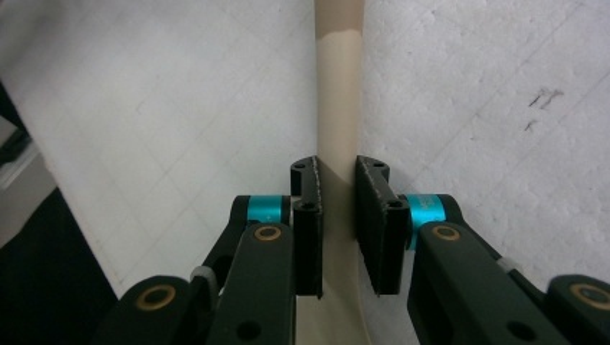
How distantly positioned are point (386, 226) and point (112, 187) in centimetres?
13.5

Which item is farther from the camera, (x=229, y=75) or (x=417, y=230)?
(x=229, y=75)

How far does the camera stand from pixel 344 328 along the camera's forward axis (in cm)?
8.7

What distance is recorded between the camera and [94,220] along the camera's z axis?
0.148m

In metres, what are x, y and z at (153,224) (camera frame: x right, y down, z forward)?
(-0.066, 0.023, 0.136)

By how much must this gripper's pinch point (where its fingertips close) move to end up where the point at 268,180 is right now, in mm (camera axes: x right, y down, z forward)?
(-23, -3, 9)

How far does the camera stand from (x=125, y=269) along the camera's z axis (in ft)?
0.444

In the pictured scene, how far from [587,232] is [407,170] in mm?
50

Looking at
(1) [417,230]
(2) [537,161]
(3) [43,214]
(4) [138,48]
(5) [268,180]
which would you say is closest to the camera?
(1) [417,230]

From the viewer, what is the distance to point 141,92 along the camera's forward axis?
156mm

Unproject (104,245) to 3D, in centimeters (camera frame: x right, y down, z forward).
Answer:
(-9.2, 3.4, 14.3)

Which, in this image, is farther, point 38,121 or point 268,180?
point 38,121

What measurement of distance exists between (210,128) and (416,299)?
0.105 meters

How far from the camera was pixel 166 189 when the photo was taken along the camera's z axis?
137mm

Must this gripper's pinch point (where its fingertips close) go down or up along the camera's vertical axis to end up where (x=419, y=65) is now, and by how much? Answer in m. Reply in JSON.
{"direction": "up", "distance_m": 0.044}

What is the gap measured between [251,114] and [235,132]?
1.0 cm

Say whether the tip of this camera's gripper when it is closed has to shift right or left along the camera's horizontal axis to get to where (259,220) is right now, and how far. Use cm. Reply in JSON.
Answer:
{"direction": "left", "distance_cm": 2.1}

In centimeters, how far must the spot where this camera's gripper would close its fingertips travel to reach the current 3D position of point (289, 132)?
2.8

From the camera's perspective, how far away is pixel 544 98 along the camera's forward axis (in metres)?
0.095

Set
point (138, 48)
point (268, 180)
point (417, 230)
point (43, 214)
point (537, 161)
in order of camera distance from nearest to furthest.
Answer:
point (417, 230), point (537, 161), point (268, 180), point (138, 48), point (43, 214)

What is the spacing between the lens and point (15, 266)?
0.799ft

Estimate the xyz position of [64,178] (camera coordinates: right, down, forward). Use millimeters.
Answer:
(-126, 4, 162)

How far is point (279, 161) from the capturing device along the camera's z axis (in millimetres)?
121

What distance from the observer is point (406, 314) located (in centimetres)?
9.6

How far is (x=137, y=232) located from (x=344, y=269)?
3.91 inches

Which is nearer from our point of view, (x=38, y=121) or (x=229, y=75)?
(x=229, y=75)
